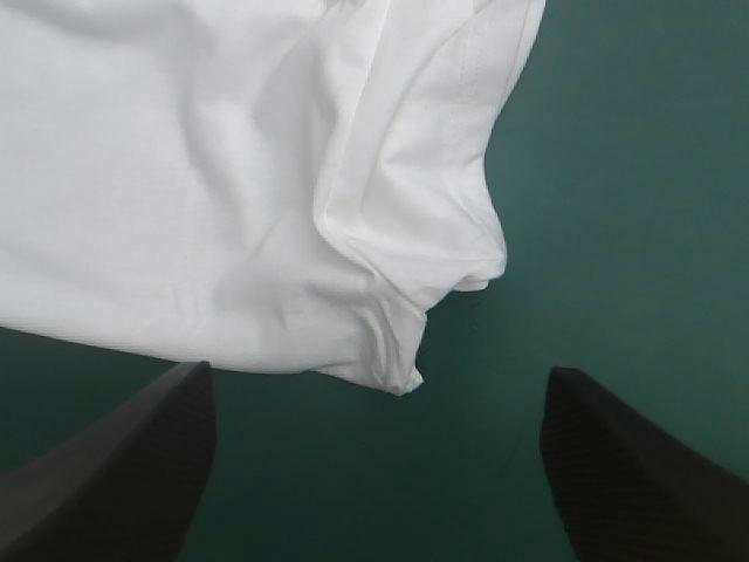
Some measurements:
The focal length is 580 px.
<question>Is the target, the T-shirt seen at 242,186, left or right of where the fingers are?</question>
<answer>left</answer>
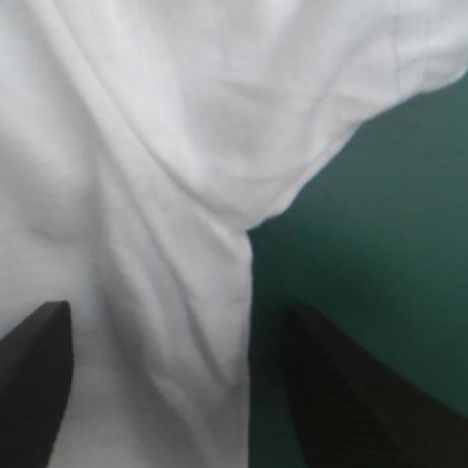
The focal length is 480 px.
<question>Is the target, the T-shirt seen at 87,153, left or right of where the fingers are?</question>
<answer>left</answer>
